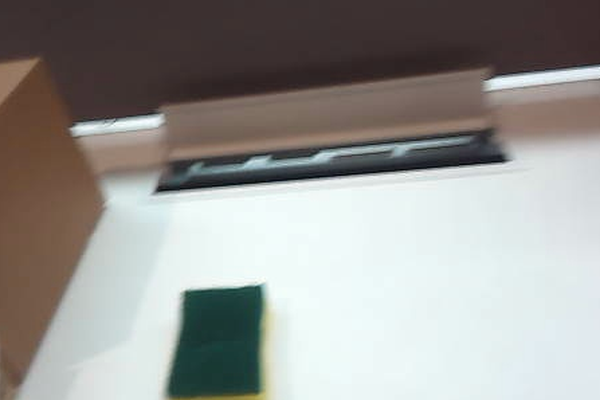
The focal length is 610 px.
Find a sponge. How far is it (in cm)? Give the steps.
Pixel: (215, 383)
Endpoints: (174, 354), (261, 353)
Apparent size = sqrt((261 - 174)^2 + (354 - 353)^2) = 87 px
Physical size ≈ 6.6 cm
Distance = focal length * physical size / apparent size = 610 * 6.6 / 87 = 46.3 cm
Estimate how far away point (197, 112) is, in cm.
71.1
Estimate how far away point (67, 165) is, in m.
0.588
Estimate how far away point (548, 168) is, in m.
0.593
